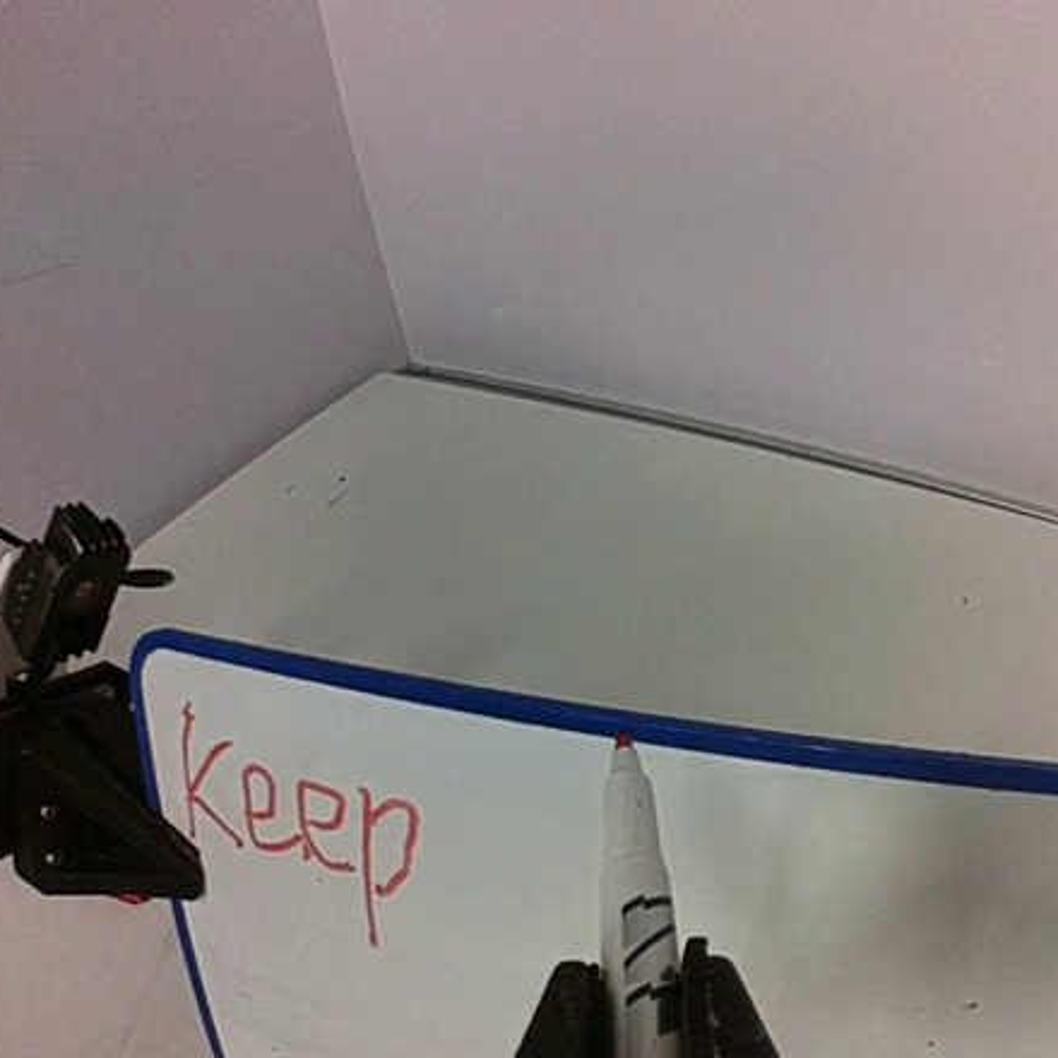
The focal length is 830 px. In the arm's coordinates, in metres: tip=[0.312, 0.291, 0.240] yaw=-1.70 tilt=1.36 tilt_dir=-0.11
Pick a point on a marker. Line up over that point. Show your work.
Marker: at (633, 866)
Where the gripper would land: (658, 994)
Offset right in the picture ≈ -0.002 m
Offset up in the picture ≈ 0.018 m
Picture right, in the arm's axes = (cos(yaw), sin(yaw)) = (cos(-1.70), sin(-1.70)) = (-0.129, -0.992)
Picture up, in the arm's axes = (-sin(yaw), cos(yaw)) = (0.992, -0.129)
Move = offset right × picture right + offset up × picture up = -0.002 × (-0.129, -0.992) + 0.018 × (0.992, -0.129) = (0.018, 0.000) m
Goal = tip + move = (0.312, 0.291) + (0.018, 0.000) = (0.330, 0.291) m
Length of the move = √(0.018² + 0.000²) = 0.018 m
Lined up before the move (within 0.02 m)? 0.018 < 0.02, so yes
